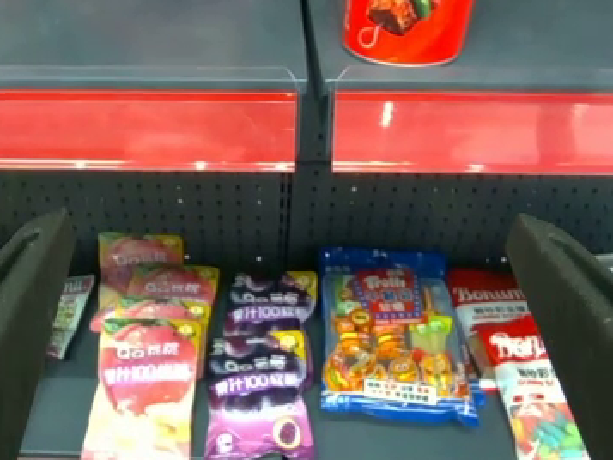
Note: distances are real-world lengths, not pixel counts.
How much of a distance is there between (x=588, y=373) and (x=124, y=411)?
540 mm

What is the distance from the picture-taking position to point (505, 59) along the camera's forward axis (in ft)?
1.00

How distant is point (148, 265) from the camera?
2.355 ft

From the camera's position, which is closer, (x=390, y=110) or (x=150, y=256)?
(x=390, y=110)

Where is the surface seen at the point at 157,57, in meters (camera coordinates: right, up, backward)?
(-0.081, 0.092, -0.297)

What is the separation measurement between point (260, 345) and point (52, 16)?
41.2 cm

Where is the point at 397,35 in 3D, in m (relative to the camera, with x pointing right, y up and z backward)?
(0.045, 0.099, -0.294)

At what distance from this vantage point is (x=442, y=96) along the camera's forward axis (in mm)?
281

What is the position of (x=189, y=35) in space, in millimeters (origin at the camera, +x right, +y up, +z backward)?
(-68, 113, -324)

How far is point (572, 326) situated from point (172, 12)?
0.33 metres

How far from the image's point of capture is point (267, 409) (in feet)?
1.87

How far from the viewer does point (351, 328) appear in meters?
0.64

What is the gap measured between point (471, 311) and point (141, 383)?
39.4 cm

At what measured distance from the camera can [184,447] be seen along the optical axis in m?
0.54

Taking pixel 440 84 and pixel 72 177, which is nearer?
pixel 440 84

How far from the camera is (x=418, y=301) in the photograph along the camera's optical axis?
0.68m

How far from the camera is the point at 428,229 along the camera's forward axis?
73.5 centimetres

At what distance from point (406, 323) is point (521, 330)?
0.13m

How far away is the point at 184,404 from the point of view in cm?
56.6

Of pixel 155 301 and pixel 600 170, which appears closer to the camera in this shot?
pixel 600 170

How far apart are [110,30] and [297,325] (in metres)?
0.42
